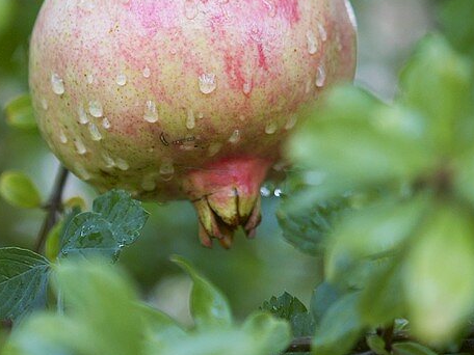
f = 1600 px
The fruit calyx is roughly 21 millimetres across.
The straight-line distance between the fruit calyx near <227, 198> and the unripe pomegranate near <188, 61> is 48 millimetres.
